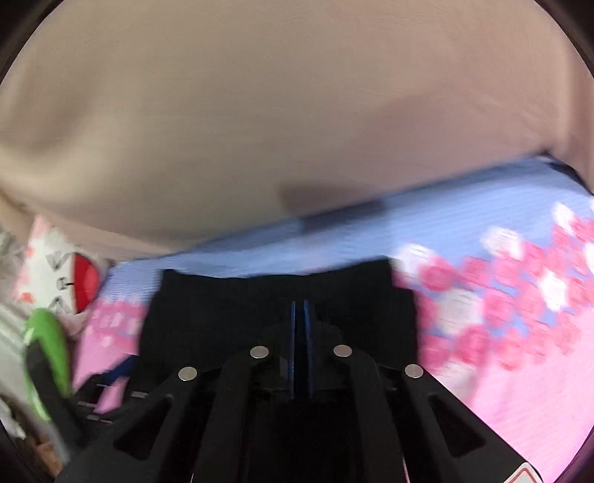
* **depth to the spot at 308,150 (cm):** 12.0
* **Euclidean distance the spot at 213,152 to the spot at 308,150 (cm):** 5.4
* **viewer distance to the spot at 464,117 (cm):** 8.2
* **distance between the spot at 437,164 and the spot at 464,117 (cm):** 4.7
